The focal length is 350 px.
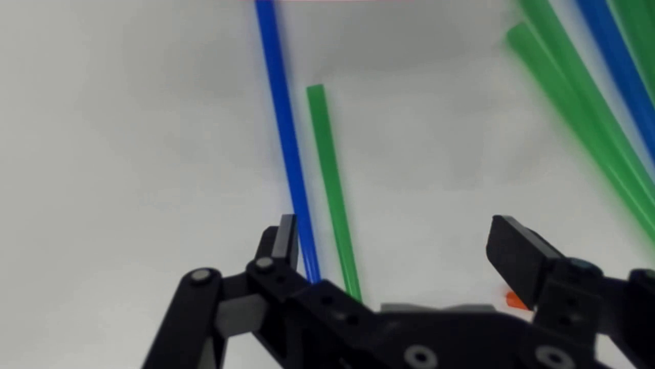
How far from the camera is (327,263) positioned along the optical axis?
0.633 feet

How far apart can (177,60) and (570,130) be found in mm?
185

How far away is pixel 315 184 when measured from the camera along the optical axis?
17.9cm

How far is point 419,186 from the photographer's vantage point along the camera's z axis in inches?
6.95

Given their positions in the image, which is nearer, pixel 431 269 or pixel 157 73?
pixel 157 73

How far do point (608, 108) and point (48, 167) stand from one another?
0.897ft

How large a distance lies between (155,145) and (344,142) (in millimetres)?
94

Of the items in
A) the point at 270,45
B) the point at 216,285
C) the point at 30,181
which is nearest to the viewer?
the point at 216,285

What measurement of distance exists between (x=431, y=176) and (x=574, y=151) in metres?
0.067

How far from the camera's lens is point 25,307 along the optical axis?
210 mm

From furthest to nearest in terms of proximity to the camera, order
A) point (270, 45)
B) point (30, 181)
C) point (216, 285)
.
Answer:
point (30, 181)
point (270, 45)
point (216, 285)

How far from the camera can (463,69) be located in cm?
15.8

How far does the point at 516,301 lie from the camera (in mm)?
195

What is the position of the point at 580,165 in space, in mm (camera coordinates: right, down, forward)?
(125, -9, 170)

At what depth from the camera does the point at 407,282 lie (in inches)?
7.66

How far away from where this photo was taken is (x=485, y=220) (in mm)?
181

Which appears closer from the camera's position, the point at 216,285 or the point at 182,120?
the point at 216,285

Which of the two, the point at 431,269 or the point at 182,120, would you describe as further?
the point at 431,269

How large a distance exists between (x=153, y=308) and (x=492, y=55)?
0.737 ft

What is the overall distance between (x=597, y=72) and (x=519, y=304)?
124 mm

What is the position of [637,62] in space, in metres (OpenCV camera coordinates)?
(0.138, -0.053, 0.153)

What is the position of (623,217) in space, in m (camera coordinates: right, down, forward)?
(0.152, 0.017, 0.177)

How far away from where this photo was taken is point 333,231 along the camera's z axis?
18.7 centimetres
